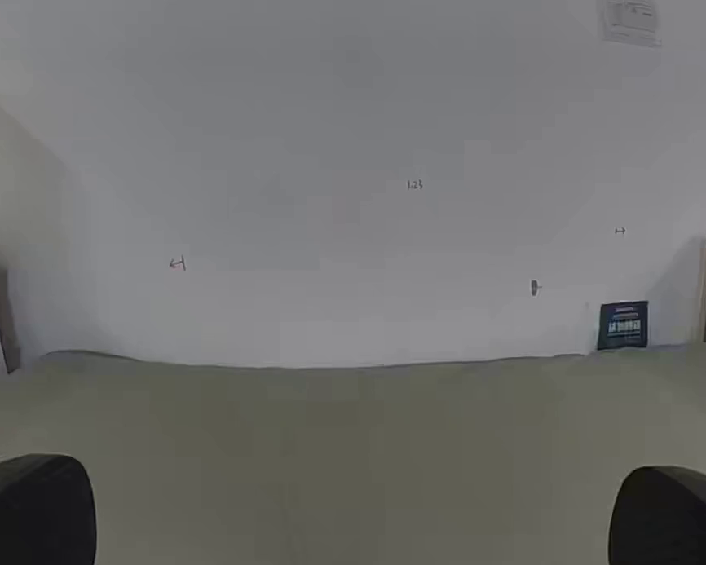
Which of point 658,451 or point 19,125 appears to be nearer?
point 658,451

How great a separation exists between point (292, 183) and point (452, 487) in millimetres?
815

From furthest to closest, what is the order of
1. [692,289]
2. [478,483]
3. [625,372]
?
[692,289] > [625,372] > [478,483]

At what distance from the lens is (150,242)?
119.3 centimetres

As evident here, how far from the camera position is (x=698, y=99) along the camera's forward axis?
109.8cm

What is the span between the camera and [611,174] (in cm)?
115.3

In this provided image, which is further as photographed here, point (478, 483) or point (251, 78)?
point (251, 78)

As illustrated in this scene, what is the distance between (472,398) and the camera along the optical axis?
98.1cm

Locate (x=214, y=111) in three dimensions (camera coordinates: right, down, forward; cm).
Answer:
(-36.5, -44.3, 111.5)

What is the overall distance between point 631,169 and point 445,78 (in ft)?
1.982

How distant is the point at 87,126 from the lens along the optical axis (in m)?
1.120

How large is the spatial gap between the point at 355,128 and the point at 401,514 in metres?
0.890

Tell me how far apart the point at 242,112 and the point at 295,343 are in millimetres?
632

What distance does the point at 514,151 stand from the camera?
1.141m

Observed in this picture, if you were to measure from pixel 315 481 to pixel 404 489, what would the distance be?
0.141m

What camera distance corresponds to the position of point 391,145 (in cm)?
113.8

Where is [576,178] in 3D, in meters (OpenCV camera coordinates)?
(0.618, -0.279, 1.157)

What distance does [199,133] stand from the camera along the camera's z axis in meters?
1.128

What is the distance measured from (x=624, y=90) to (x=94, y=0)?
61.20 inches

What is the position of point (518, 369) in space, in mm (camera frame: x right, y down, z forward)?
(422, 227, 1122)

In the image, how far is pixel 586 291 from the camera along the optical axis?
122.4cm

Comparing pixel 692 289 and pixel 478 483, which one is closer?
pixel 478 483

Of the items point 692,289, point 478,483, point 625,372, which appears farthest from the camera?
point 692,289
